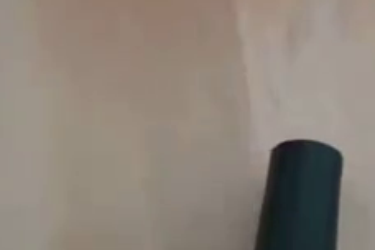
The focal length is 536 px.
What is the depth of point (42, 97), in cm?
12.5
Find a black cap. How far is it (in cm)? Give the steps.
Position in the image: (296, 218)
Opposite edges: (260, 212), (336, 224)
Size in pixels = √((336 - 260)² + (224 - 212)²) = 77 px
True size ≈ 1.4 cm
Depth = focal length × true size / size in pixels = 536 × 1.4 / 77 = 9.7 cm
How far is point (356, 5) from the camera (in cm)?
13.9
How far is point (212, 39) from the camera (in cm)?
13.3
